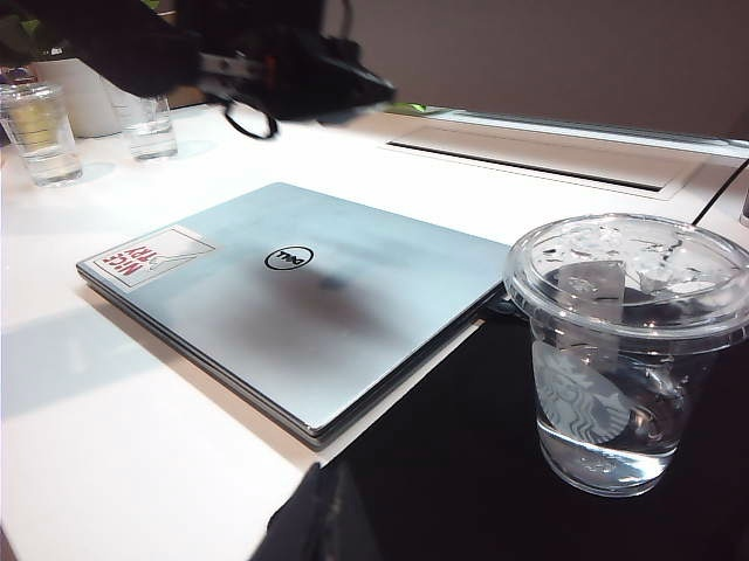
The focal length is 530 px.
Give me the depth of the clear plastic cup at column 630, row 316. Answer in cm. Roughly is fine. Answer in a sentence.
Relative to the camera, the clear plastic cup at column 630, row 316 sits at a depth of 20 cm.

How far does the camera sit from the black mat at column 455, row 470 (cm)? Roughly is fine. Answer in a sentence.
In camera coordinates, the black mat at column 455, row 470 has a depth of 26 cm.

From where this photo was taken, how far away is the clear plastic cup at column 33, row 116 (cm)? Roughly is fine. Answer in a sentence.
The estimated depth of the clear plastic cup at column 33, row 116 from the camera is 67 cm.

